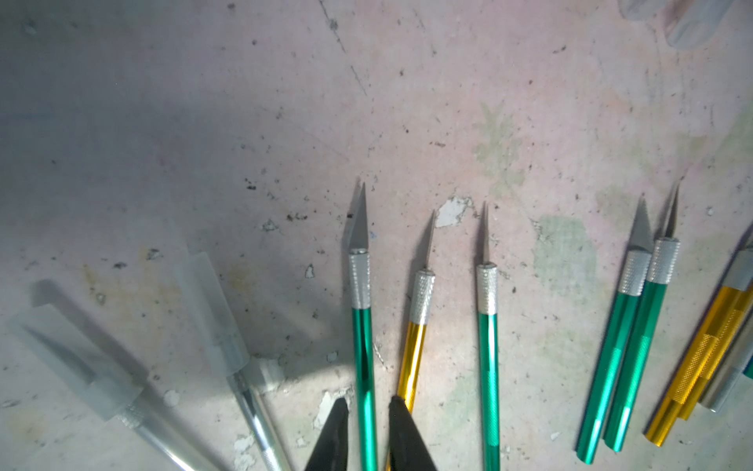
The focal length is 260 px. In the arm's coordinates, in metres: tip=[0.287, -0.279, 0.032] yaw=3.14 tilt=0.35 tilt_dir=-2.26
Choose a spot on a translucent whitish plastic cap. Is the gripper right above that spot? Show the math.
Translucent whitish plastic cap: pixel (205, 300)
Spot straight below the gripper: (361, 376)
Gap right in the image ≈ -0.054 m
Gap up in the image ≈ 0.035 m
Image right, in the arm's axes = (cos(yaw), sin(yaw)) = (cos(3.14), sin(3.14)) = (-1.000, 0.002)
Image up, in the arm's axes = (-sin(yaw), cos(yaw)) = (-0.002, -1.000)
Move = gap right * image right + gap up * image up = -0.054 * (-1.000, 0.002) + 0.035 * (-0.002, -1.000) = (0.054, -0.035) m
Goal = tip + move = (0.287, -0.279) + (0.054, -0.035) = (0.341, -0.314) m
Distance to move = sqrt(0.054^2 + (-0.035)^2) = 0.064 m
Lined up (within 0.02 m)? 0.064 >= 0.02, so no
